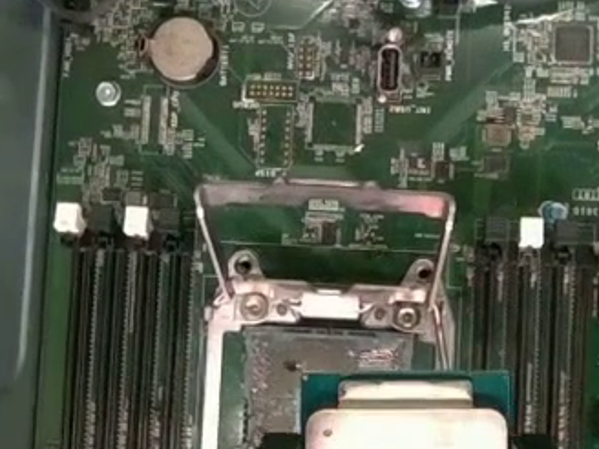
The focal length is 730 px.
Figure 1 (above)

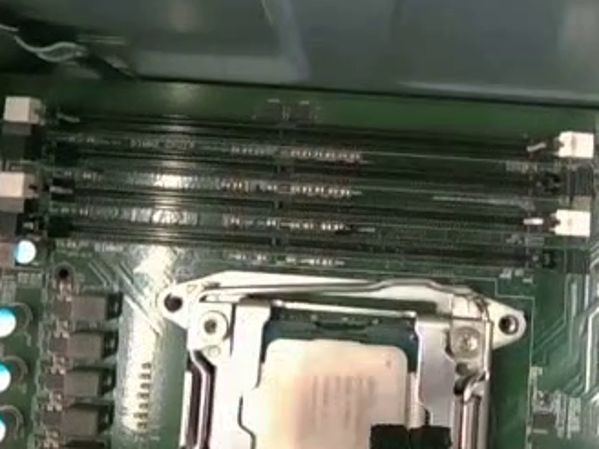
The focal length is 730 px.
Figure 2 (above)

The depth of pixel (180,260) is 208 millimetres.
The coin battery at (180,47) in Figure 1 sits 224 millimetres from the camera.
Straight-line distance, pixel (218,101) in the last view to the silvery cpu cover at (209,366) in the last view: 74 millimetres.
